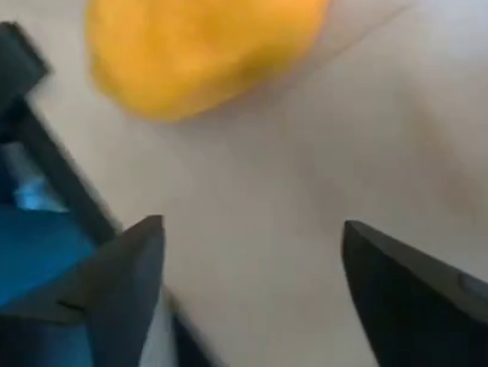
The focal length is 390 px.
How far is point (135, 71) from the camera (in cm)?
9.8
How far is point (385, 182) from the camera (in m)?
0.128
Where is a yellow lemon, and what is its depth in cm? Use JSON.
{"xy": [207, 13], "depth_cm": 8.7}
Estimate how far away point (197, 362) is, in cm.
17.6
